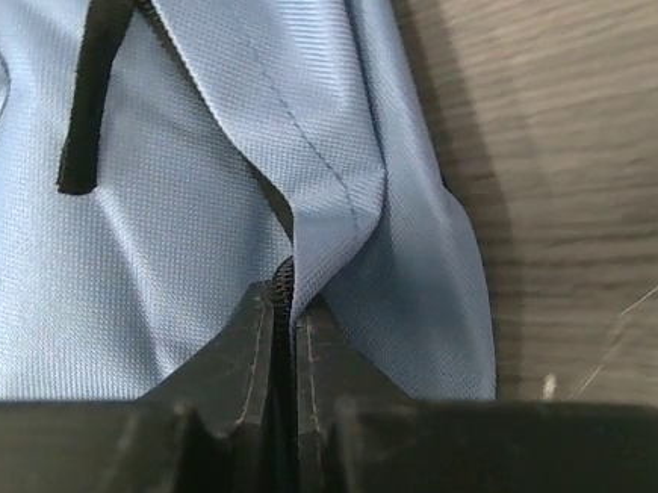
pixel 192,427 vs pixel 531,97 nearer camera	Pixel 192,427.
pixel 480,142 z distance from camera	0.15 m.
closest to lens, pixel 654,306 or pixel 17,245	Pixel 654,306.
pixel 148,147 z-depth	0.17 m.
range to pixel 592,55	0.13 m.
